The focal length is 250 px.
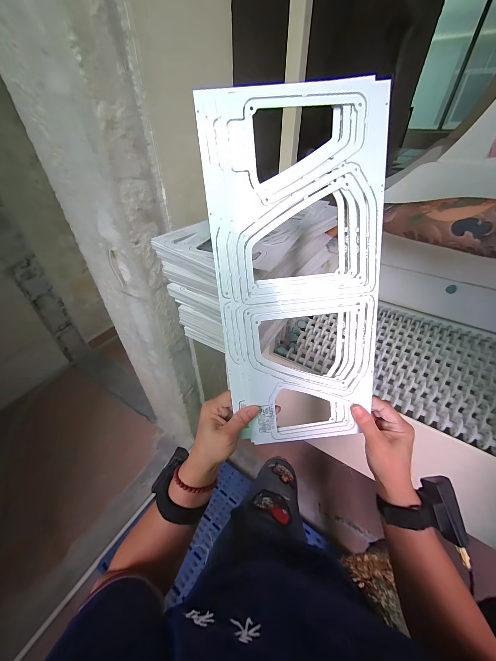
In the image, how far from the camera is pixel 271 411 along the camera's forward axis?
13.54 inches

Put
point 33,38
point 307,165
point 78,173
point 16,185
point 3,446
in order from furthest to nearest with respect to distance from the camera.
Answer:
point 3,446
point 16,185
point 78,173
point 33,38
point 307,165

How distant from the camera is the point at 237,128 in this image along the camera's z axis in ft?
0.793

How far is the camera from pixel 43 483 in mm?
1279

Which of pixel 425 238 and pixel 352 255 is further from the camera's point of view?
pixel 425 238

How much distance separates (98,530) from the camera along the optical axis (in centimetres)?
116.2

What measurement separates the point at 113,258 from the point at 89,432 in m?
1.272

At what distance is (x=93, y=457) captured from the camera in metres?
1.392

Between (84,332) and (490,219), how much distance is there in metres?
2.316

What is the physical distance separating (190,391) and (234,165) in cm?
100.5

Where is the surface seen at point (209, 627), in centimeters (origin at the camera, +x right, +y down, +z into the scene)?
(-3.0, 23.1, 19.3)

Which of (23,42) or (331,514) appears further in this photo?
(331,514)

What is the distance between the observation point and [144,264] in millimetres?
682

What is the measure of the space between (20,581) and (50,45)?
70.72 inches

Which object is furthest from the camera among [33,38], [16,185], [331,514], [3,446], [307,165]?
[3,446]

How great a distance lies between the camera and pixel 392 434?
12.88 inches

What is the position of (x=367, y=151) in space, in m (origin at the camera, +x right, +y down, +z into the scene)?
(0.122, -0.185, 0.254)

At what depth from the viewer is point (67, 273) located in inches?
65.99

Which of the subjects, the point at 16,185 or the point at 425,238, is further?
the point at 16,185

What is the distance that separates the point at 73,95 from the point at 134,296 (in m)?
0.476

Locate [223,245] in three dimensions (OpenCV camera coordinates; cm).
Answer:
(-2.7, -9.5, 27.6)

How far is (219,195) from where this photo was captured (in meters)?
0.260

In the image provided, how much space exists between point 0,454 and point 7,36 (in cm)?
191.0
